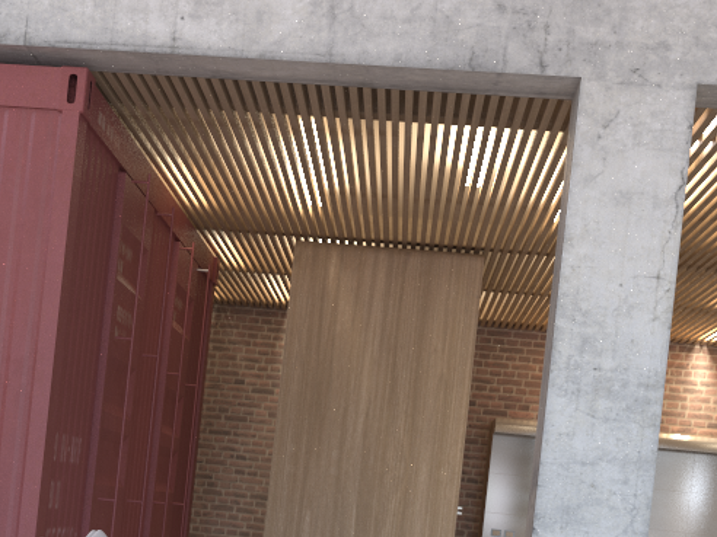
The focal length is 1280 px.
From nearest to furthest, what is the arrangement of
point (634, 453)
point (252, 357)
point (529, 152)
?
point (634, 453) → point (529, 152) → point (252, 357)

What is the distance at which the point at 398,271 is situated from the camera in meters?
10.3

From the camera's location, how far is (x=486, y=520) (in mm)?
13343

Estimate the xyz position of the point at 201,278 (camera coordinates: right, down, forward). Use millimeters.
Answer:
(-1312, 79, 10835)

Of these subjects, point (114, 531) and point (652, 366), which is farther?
point (114, 531)

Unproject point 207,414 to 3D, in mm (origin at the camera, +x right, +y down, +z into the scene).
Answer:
(-1657, 1585, 14064)

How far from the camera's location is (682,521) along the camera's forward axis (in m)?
13.3

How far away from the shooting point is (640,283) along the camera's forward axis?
6227 millimetres

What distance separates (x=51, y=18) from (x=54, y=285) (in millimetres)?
1322

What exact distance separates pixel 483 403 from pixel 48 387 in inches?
325

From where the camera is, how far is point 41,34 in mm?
6568

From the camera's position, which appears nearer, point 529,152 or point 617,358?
point 617,358

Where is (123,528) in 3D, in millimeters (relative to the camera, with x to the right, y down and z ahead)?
(-1572, 1727, 8368)

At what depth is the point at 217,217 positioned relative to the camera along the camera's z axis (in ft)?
32.9

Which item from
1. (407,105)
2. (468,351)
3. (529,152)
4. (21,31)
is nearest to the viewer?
(21,31)

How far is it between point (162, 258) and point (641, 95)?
3855mm

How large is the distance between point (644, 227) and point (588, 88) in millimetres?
713

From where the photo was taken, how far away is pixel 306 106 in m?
7.25

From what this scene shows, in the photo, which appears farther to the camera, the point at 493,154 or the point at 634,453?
the point at 493,154

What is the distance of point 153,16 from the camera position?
6564mm

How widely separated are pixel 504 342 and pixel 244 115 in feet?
23.8

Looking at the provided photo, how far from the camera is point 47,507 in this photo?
21.2 ft

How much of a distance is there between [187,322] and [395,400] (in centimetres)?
176
